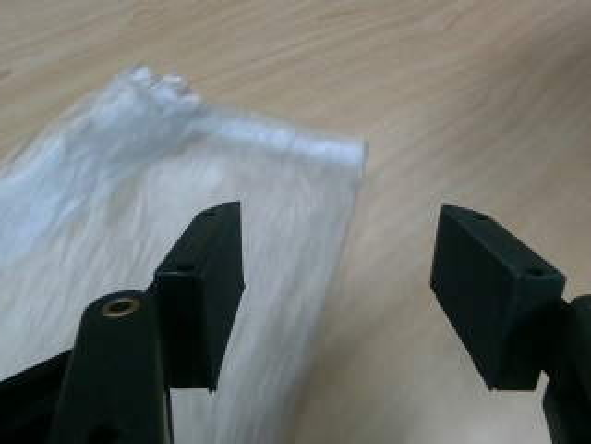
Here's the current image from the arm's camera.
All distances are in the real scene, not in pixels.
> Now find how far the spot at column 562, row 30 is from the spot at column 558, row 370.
about 22.9 centimetres
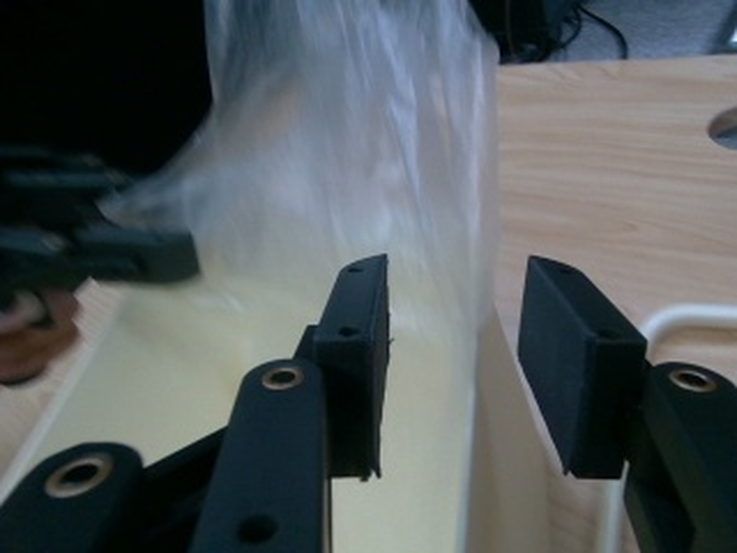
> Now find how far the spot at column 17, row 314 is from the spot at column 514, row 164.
about 32.9 centimetres
